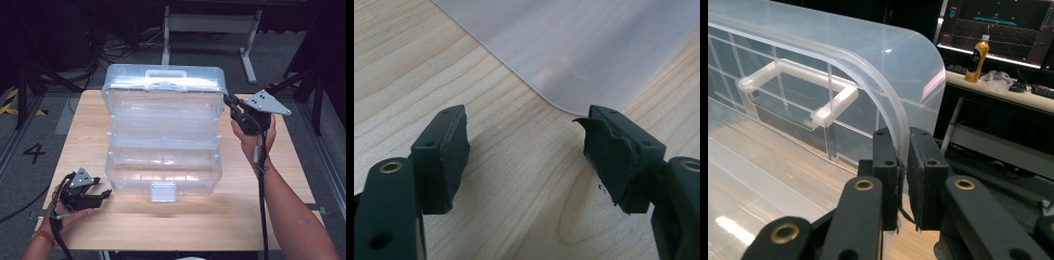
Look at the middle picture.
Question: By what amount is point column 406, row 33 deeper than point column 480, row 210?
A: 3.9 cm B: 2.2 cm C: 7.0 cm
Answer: A

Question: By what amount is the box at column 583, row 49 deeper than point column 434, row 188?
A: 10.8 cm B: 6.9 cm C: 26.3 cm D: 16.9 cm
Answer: B

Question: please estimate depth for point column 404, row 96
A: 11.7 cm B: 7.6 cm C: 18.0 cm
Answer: A

